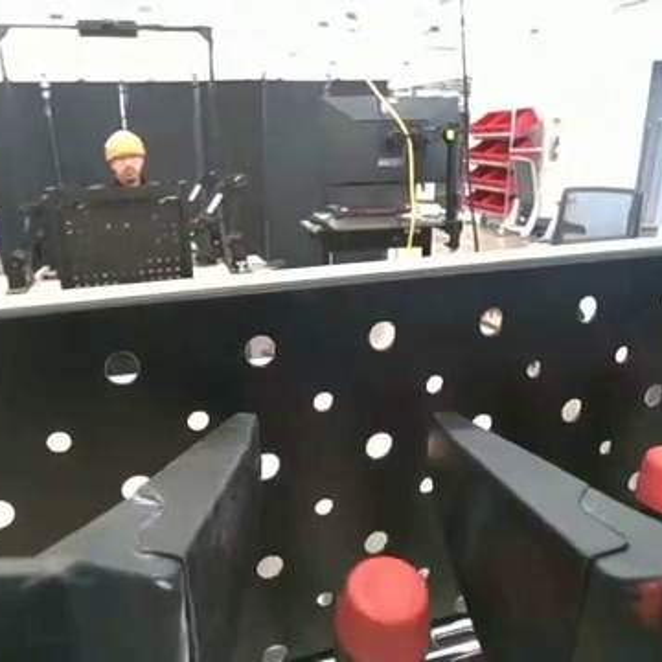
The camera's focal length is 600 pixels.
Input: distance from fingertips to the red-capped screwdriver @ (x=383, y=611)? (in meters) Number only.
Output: 0.031
